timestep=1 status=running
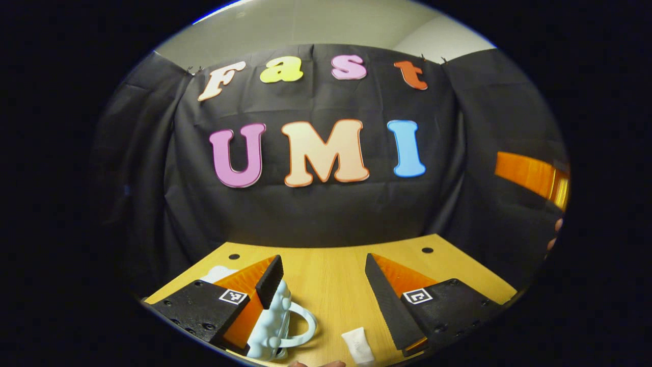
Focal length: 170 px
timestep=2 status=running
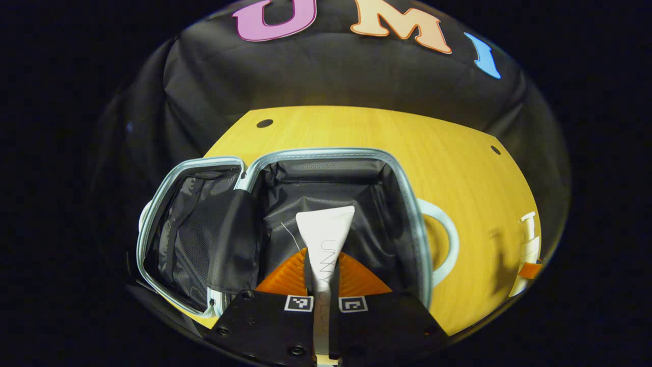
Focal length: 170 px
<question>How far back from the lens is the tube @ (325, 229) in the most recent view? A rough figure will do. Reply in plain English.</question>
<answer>The tube @ (325, 229) in the most recent view lies at roughly 13 centimeters from the camera.</answer>
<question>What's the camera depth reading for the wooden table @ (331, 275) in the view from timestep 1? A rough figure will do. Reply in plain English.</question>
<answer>The wooden table @ (331, 275) in the view from timestep 1 lies at roughly 43 centimeters from the camera.</answer>
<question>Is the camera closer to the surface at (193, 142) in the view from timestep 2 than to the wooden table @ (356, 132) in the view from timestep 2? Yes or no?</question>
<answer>no</answer>
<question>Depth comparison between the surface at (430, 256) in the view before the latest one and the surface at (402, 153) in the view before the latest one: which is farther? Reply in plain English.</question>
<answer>Of the surface at (430, 256) in the view before the latest one and the surface at (402, 153) in the view before the latest one, the one sitting further away is the surface at (402, 153) in the view before the latest one.</answer>
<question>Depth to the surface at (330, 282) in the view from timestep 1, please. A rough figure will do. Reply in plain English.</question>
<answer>From the lens, the surface at (330, 282) in the view from timestep 1 is about 39 centimeters away.</answer>
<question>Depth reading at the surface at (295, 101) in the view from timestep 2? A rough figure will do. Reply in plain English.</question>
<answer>Seen from the camera, the surface at (295, 101) in the view from timestep 2 lies at a depth of 51 centimeters.</answer>
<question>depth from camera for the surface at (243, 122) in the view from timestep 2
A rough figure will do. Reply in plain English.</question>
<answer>Looking through the camera, the surface at (243, 122) in the view from timestep 2 is about 49 centimeters away.</answer>
